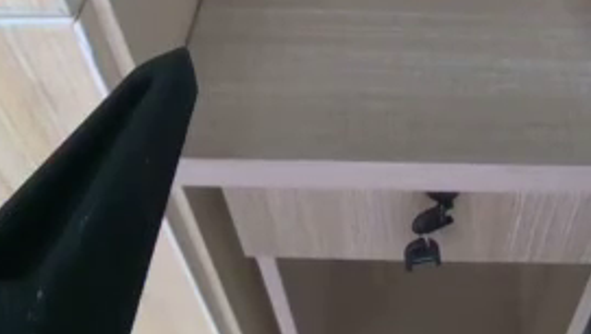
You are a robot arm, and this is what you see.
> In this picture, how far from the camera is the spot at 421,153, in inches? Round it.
About 17 in.
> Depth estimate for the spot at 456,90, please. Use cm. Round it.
About 46 cm.
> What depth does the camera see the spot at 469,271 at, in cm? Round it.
About 101 cm.
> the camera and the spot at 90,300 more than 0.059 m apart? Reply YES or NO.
YES.
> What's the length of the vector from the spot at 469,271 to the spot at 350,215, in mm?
About 556 mm.
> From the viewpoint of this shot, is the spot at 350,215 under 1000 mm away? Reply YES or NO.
YES.
